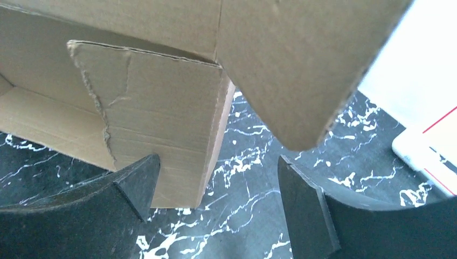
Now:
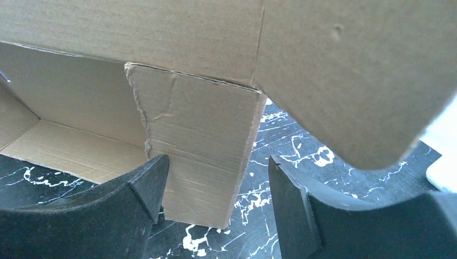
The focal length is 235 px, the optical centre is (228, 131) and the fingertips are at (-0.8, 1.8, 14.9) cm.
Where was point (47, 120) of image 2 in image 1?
[19, 87]
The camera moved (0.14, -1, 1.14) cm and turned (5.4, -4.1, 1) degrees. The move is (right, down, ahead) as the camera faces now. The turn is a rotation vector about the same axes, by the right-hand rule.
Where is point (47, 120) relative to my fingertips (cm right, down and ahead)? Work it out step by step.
In image 1: (19, 87)
Lens distortion: small
With the camera's turn undone = (19, 87) rotated by (-5.4, 4.1, -1) degrees = (49, 115)
Parallax in y = 115 - 120 = -5 px, too small to triangulate
Estimated depth ≈ 28.9 cm
Right of the camera ≈ -22.7 cm
Down from the camera ≈ -1.5 cm
Offset = (right, down, depth) - fingertips = (-22.7, -1.5, 28.9) - (-0.8, 1.8, 14.9) = (-21.9, -3.3, 14.0) cm
Between the fingers? no
